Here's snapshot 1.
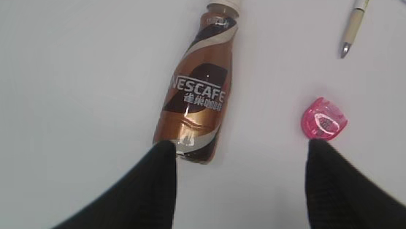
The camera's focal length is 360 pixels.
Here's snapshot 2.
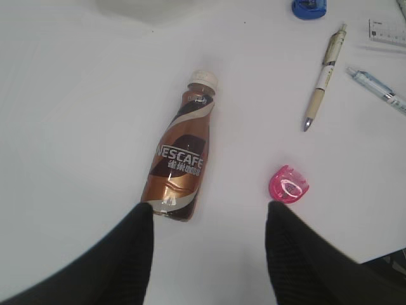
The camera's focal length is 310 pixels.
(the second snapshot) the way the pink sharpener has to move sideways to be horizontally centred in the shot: left.
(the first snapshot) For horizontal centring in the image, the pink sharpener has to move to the left.
